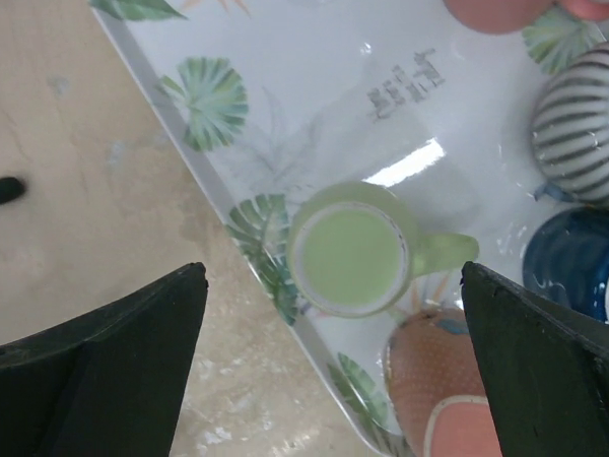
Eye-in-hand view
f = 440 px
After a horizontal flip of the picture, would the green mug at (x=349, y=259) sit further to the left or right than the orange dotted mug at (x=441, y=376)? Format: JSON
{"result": "right"}

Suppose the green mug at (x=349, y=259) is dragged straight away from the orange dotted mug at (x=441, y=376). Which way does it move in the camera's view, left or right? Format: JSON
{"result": "left"}

